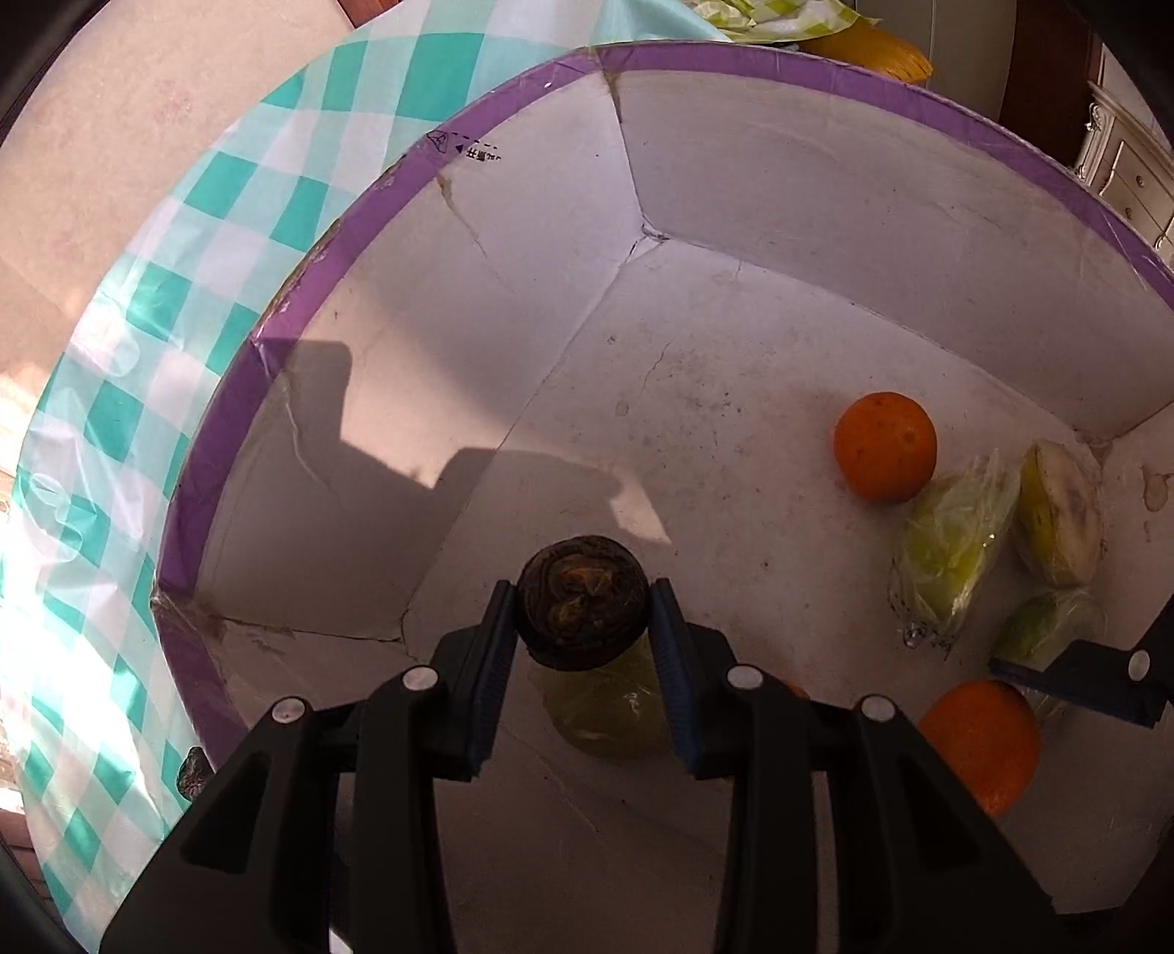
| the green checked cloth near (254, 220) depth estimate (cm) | 24.4 |
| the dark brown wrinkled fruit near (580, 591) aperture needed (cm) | 3.3 |
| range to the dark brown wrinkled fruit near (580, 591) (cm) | 10.9 |
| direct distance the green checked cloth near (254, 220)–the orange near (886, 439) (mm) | 432 |
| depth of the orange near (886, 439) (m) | 0.127 |
